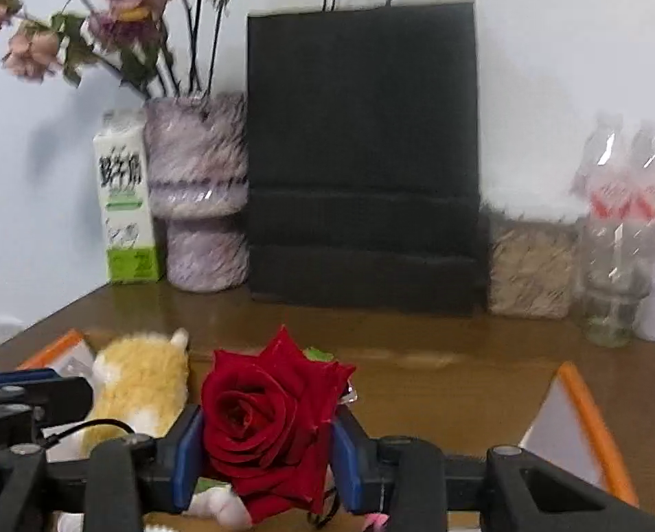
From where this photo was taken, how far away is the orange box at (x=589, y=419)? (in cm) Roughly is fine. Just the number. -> 23
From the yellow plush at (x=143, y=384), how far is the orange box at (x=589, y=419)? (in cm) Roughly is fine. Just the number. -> 24
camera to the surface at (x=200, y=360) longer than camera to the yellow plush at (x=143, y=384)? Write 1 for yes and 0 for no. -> 1
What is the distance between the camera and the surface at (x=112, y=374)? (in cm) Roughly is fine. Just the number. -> 28
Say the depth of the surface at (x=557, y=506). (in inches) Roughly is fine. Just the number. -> 3
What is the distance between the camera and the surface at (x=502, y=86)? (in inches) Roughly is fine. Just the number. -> 22
